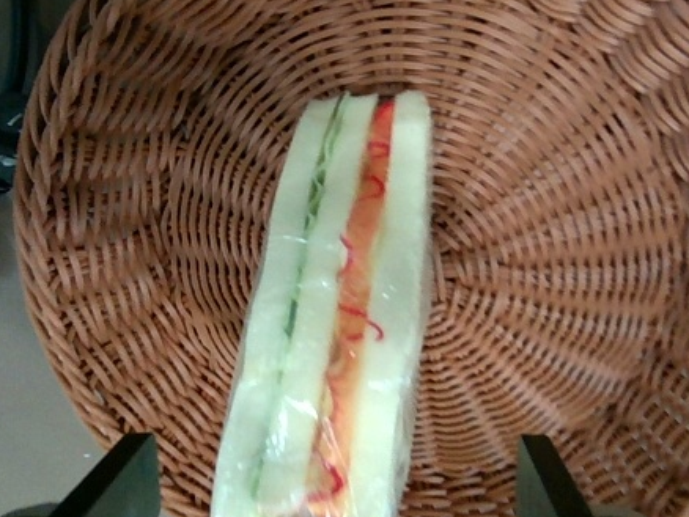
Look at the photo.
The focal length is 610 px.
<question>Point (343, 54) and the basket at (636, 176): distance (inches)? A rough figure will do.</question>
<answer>Roughly 5 in.</answer>
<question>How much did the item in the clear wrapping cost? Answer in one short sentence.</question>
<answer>I can't tell its price from the photo.</answer>
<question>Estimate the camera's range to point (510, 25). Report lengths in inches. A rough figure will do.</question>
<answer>Roughly 8 in.</answer>
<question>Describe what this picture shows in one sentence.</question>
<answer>A layered sandwich in clear wrapping, with green and orange-red fillings between white layers, lies in a brown woven basket, with two dark gripper fingers at the bottom edge.</answer>
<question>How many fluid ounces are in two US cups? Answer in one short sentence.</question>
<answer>Two US cups equal 16 US fluid ounces.</answer>
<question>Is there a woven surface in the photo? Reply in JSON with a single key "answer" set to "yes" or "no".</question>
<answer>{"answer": "yes"}</answer>
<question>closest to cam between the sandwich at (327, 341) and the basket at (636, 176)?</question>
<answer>The sandwich.</answer>
